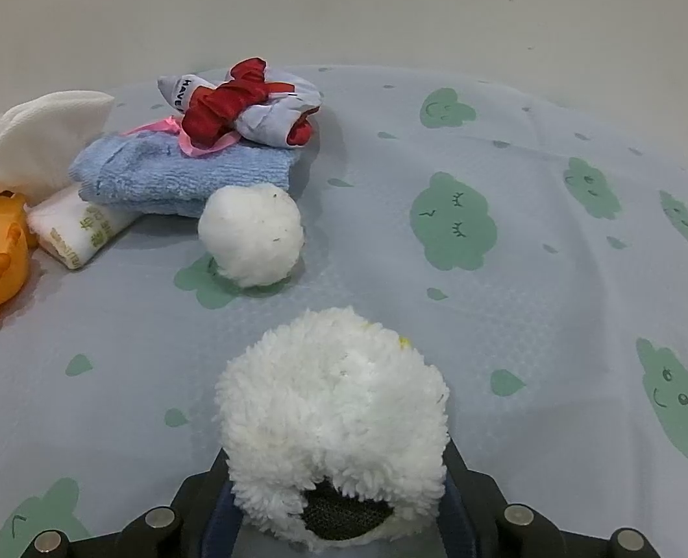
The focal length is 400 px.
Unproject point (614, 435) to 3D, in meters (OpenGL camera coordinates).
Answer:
(0.100, -0.053, -0.114)

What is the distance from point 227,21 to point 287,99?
0.750ft

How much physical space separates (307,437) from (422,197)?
15.6 cm

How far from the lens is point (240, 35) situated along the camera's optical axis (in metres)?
0.34

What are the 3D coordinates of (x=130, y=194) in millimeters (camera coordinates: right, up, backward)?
(-96, 42, -163)

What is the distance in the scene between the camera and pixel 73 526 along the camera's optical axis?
8.9cm

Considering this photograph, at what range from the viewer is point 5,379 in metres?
0.13

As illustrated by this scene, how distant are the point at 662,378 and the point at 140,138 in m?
0.27

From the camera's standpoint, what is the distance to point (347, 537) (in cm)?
8.8

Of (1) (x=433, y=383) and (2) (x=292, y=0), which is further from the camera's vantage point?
(2) (x=292, y=0)

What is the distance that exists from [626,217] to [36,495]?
1.095ft

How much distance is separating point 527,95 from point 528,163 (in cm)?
13.6

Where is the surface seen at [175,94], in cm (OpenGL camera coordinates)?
(-8.8, 10.2, -18.6)

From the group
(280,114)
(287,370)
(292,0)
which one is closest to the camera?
(287,370)

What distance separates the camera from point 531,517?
0.220 ft

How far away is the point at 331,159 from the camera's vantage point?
0.24 metres

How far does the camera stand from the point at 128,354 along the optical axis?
141 millimetres

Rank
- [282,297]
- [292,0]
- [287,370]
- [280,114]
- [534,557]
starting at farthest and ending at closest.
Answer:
[292,0] > [280,114] > [282,297] > [287,370] > [534,557]

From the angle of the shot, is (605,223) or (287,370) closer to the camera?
(287,370)

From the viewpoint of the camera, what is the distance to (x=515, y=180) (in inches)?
8.94

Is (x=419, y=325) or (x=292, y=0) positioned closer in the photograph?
(x=419, y=325)

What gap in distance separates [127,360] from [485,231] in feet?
0.57

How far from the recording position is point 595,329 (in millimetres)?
148
